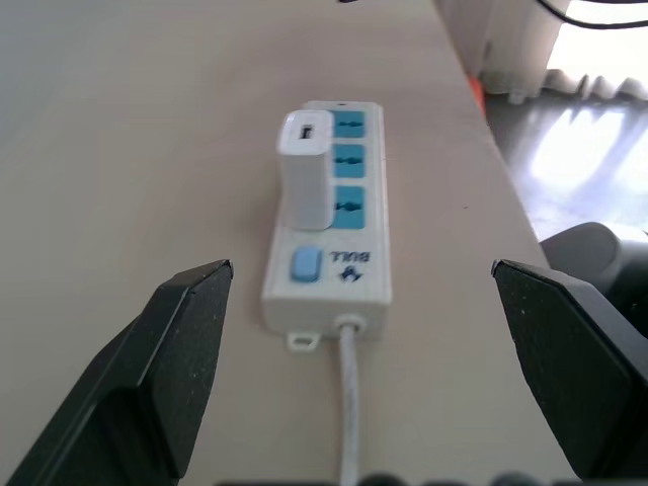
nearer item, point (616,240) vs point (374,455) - point (374,455)
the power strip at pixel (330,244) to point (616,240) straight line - 260 mm
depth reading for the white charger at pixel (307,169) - 179 mm
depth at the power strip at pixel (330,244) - 199 mm
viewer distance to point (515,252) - 238 mm
